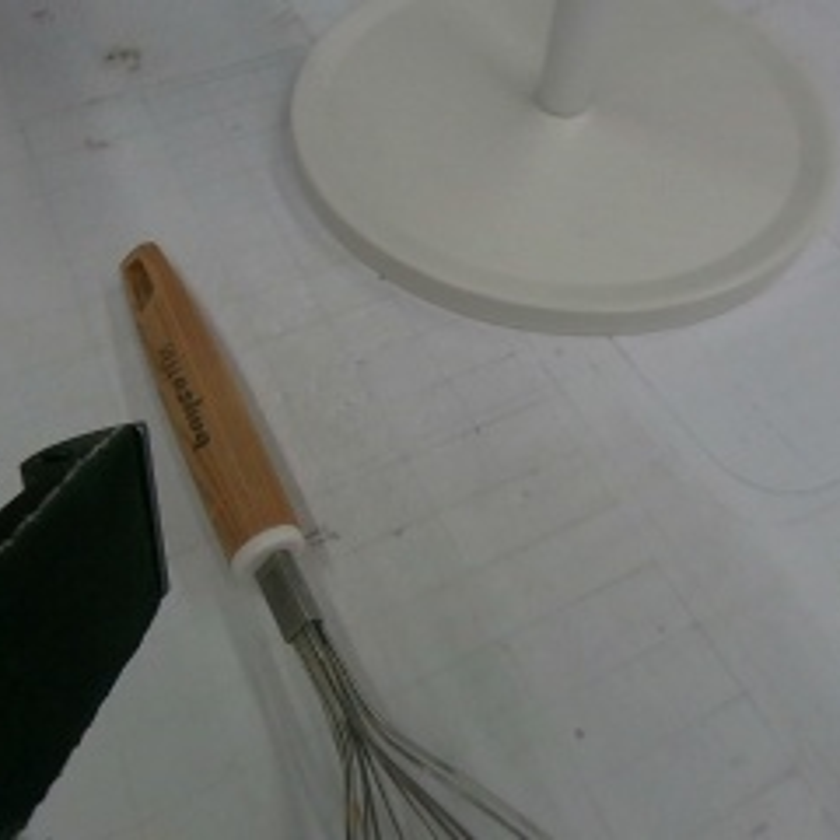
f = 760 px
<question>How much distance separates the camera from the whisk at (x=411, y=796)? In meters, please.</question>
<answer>It's about 0.175 m away.</answer>
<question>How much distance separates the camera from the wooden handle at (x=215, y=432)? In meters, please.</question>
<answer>It's about 0.199 m away.</answer>
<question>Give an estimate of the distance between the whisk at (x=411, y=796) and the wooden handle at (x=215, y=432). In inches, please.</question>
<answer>Close to 4.0 in.</answer>
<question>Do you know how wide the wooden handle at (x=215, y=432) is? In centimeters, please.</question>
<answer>About 2.1 cm, judging by the image.</answer>
